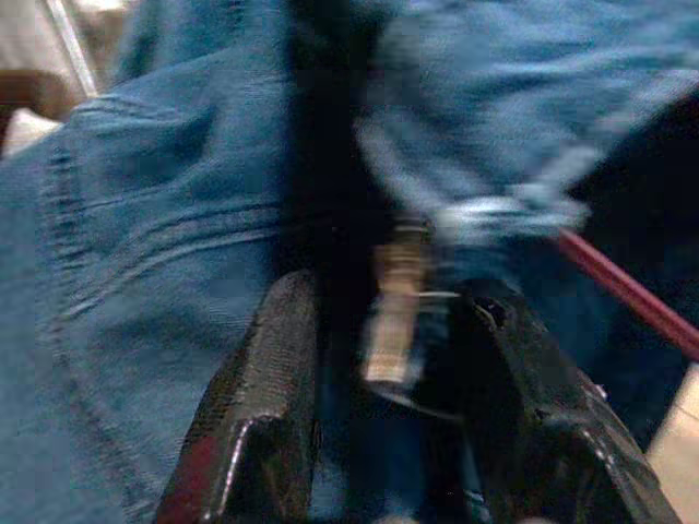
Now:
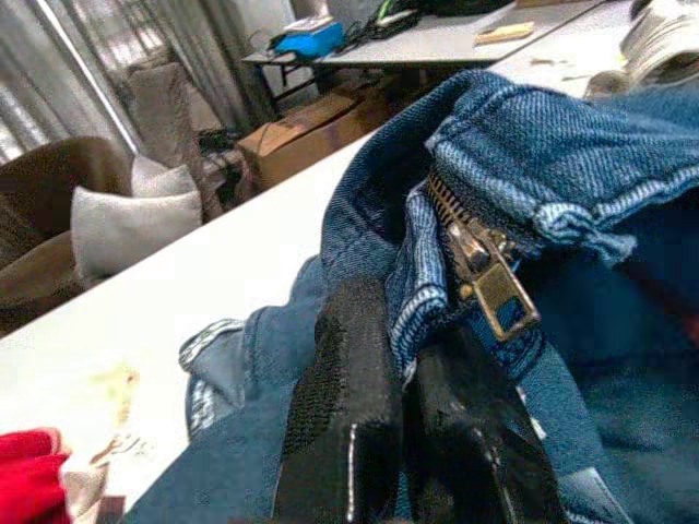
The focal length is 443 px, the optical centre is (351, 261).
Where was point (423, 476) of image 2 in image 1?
on the gripper
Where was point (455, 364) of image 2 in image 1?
on the gripper
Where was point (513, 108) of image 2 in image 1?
moved
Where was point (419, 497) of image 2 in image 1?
on the gripper
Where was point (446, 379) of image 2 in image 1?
on the gripper
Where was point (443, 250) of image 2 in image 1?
moved
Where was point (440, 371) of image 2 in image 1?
on the gripper
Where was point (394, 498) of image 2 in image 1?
on the gripper
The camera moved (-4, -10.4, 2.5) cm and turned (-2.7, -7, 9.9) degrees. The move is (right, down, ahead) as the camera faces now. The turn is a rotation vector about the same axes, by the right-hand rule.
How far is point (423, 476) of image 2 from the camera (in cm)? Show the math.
Same point in image 1: it moves with the camera, so can't triangulate
Depth ≈ 6.4 cm
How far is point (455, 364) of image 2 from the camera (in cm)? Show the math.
Same point in image 1: it moves with the camera, so can't triangulate
Depth ≈ 6.4 cm
